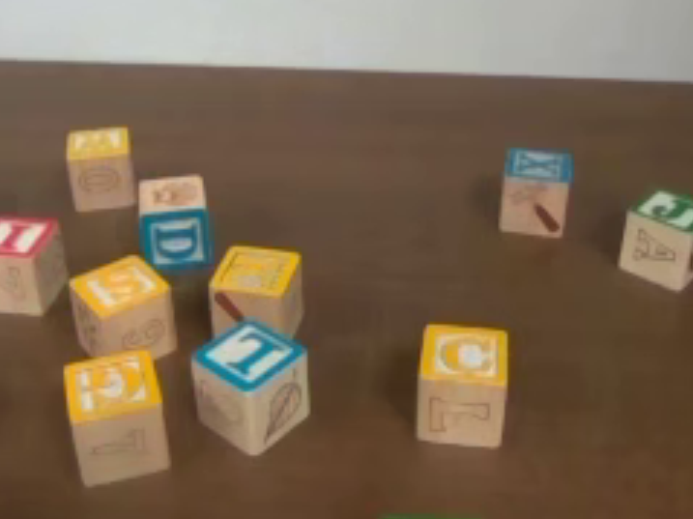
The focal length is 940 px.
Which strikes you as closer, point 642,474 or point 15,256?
point 642,474

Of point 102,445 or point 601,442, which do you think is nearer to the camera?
point 102,445

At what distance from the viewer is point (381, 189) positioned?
1.622ft

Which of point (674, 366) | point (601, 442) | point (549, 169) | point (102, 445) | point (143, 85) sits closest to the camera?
point (102, 445)

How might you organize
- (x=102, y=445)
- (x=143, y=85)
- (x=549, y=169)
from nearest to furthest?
(x=102, y=445) < (x=549, y=169) < (x=143, y=85)

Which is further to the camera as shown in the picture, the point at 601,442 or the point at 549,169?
the point at 549,169

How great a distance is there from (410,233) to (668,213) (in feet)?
0.394

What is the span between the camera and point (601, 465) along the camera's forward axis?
33.6cm

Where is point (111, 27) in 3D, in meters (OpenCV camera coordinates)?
(-0.160, -0.158, 0.627)

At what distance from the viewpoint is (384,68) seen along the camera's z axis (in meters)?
0.626

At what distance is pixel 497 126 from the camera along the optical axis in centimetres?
55.7

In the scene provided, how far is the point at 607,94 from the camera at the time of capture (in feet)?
1.958

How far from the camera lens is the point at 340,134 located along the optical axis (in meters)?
0.550

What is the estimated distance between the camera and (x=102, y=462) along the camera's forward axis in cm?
32.3

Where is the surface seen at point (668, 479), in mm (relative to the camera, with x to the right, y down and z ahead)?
(110, 75, 331)

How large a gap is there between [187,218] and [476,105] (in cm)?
23.3

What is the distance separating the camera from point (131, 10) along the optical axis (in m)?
0.618

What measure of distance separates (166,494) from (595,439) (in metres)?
0.153

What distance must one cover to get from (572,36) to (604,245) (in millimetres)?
205

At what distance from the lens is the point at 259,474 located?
333 millimetres

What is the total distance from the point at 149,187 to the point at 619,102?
308 millimetres

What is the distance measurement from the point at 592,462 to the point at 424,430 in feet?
0.195

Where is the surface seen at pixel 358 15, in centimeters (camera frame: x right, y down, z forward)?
(0.8, -16.0, 60.7)
